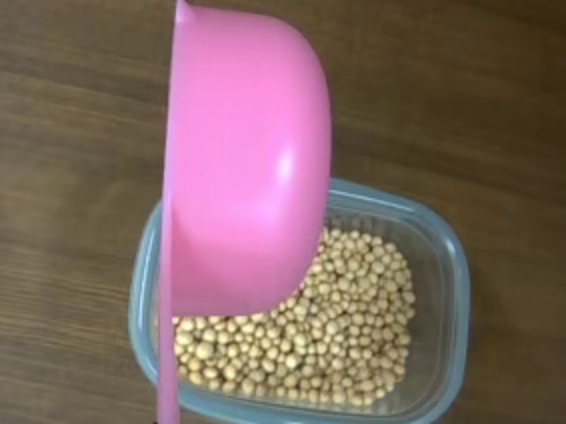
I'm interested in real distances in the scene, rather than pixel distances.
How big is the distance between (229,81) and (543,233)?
0.356 meters

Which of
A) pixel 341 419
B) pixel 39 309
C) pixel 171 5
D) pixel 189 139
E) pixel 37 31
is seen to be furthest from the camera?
pixel 171 5

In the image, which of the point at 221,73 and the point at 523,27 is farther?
the point at 523,27

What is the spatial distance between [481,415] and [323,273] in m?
0.138

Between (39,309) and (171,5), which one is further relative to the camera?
(171,5)

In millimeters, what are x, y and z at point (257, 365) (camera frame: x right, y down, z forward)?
(-14, 76, 321)

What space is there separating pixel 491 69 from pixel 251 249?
370 mm

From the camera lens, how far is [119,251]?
36.1 cm

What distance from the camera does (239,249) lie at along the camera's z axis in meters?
0.123

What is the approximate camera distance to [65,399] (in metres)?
0.338

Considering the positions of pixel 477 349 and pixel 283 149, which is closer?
pixel 283 149

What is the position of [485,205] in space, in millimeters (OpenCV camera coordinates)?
(123, -4, 429)

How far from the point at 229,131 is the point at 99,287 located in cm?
25.6

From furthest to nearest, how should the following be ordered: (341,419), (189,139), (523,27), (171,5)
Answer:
(523,27) → (171,5) → (341,419) → (189,139)

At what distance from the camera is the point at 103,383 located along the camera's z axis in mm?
345

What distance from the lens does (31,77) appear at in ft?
1.203

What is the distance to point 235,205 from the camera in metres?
0.122

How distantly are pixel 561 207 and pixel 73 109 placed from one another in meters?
0.311

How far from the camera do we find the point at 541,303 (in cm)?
42.6

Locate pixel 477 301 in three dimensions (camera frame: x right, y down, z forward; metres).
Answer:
(0.115, 0.054, 0.415)

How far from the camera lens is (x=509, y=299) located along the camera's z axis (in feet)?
1.380

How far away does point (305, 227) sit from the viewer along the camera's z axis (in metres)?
0.126

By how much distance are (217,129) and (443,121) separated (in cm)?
33.3
